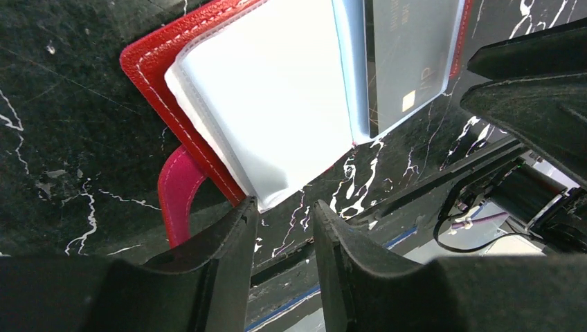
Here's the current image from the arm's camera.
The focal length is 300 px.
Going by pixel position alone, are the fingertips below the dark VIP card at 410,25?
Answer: yes
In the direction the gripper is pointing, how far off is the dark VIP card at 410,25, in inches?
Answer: 1.8 inches
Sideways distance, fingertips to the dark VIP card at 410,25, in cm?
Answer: right: 5.4 centimeters
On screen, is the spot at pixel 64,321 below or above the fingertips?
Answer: below
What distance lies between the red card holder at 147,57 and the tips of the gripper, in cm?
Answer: 8.9 centimeters
